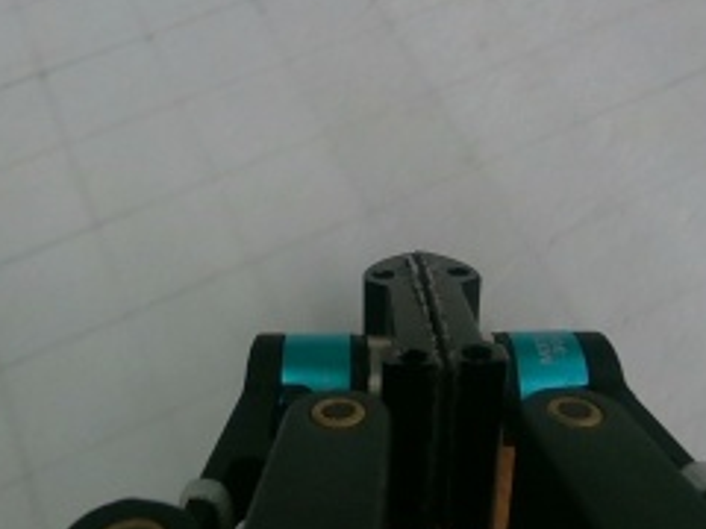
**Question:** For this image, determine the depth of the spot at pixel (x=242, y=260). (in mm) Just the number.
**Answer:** 116

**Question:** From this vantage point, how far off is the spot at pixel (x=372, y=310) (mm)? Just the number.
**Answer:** 90

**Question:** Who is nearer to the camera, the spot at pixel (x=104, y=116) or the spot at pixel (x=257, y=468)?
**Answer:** spot at pixel (x=257, y=468)

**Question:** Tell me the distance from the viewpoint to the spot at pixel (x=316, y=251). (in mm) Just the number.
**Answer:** 117

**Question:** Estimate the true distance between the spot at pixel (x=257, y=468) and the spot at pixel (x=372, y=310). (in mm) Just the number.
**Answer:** 30

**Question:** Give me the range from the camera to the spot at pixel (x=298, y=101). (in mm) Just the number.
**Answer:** 130

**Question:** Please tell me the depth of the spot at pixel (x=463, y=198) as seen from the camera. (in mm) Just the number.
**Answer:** 121

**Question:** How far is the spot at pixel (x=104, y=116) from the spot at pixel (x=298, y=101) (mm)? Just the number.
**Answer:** 39

